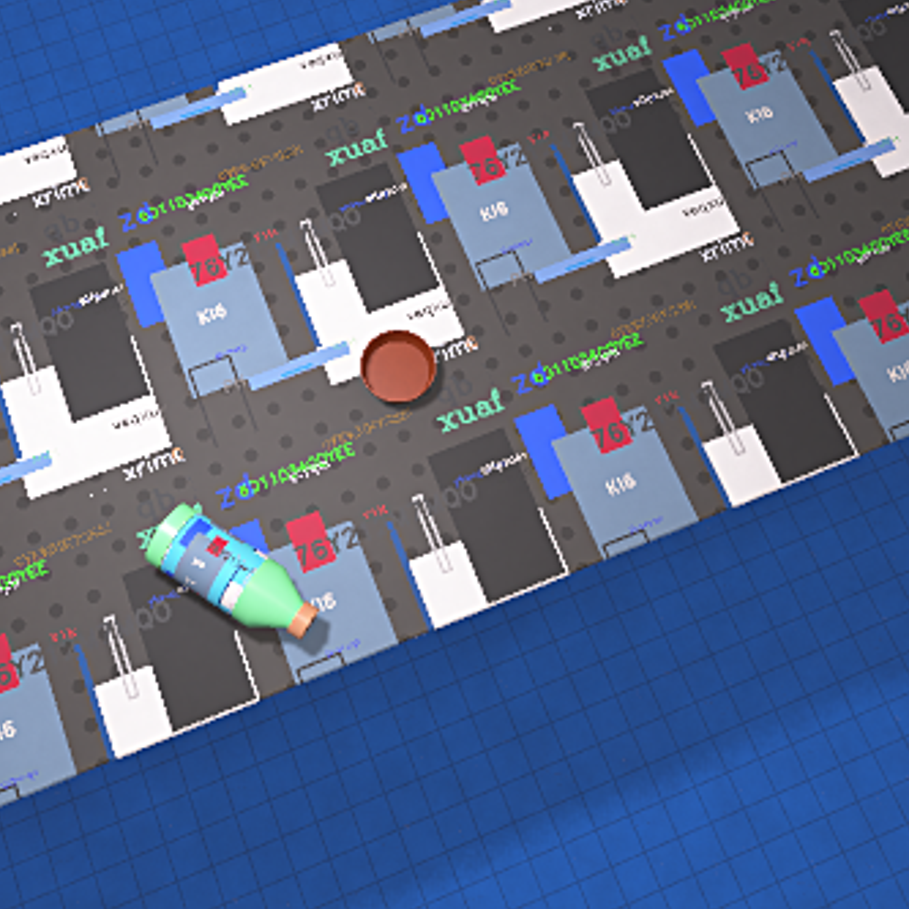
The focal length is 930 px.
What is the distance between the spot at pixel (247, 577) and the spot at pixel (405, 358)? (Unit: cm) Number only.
25
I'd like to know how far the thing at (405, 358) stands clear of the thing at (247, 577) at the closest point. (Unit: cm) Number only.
17
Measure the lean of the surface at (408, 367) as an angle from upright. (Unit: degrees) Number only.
89
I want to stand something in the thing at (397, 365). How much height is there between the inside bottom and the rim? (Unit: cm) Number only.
2
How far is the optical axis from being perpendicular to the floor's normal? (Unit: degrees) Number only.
77
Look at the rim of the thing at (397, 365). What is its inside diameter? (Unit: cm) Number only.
7
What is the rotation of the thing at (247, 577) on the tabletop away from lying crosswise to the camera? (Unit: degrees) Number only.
31
